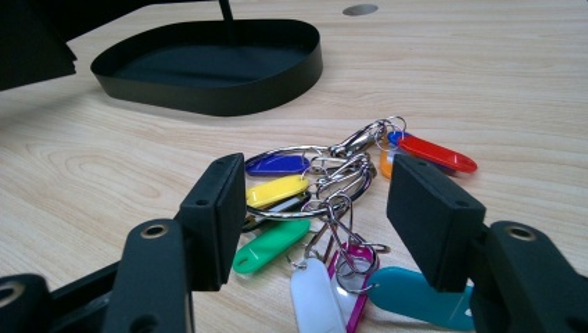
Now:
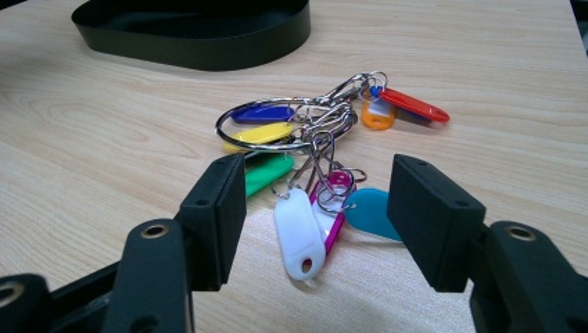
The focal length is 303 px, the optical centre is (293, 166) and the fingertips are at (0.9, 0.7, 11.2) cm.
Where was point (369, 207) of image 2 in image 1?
[394, 288]
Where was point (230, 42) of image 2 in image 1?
[241, 88]
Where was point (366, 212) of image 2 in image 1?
[391, 293]
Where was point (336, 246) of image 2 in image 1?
[359, 327]
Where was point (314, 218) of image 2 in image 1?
[333, 295]
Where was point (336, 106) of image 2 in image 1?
[353, 157]
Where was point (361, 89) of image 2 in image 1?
[378, 136]
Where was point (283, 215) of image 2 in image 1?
[300, 289]
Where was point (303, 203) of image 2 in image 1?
[321, 275]
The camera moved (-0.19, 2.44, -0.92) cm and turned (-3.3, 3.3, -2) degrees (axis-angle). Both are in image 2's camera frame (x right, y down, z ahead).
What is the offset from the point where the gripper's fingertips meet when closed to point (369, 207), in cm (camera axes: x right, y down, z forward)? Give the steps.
Match in image 1: (394, 288)
Lens distortion: small
Corrected for the turn = (394, 288) rotated by (3.3, -3.3, 2) degrees = (369, 269)
Shift in y = 269 - 207 = 62 px
Pixels from centre = 269 - 166 = 103 px
Depth = (focal length * move down - pixels from centre * move ahead) / shift = (303 * 2.44 - 103 * (-0.92)) / 62 = (739.32 - (-94.76)) / 62 = 834.08 / 62 = 13.5 cm
Right of the camera = (x - centre x) * depth / focal length = (369 - 293) * 13.5 / 303 = 3.4 cm
Down from the camera = (y - centre y) * depth / focal length = (207 - 166) * 13.5 / 303 = 1.8 cm
From the fingertips = (right, down, depth) - fingertips = (3.4, 1.8, 13.5) - (0.9, 0.7, 11.2) = (2.5, 1.1, 2.3) cm
Between the fingers? no
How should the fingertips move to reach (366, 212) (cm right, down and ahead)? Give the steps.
Match in image 1: (391, 293)
Lens distortion: small
Corrected for the turn = (391, 293) rotated by (3.3, -3.3, 2) degrees = (366, 274)
Shift in y = 274 - 212 = 62 px
Pixels from centre = 274 - 166 = 108 px
Depth = (focal length * move down - pixels from centre * move ahead) / shift = (303 * 2.44 - 108 * (-0.92)) / 62 = (739.32 - (-99.36)) / 62 = 838.68 / 62 = 13.5 cm
Right of the camera = (x - centre x) * depth / focal length = (366 - 293) * 13.5 / 303 = 3.3 cm
Down from the camera = (y - centre y) * depth / focal length = (212 - 166) * 13.5 / 303 = 2.0 cm
From the fingertips = (right, down, depth) - fingertips = (3.3, 2.0, 13.5) - (0.9, 0.7, 11.2) = (2.4, 1.3, 2.3) cm
Between the fingers? no
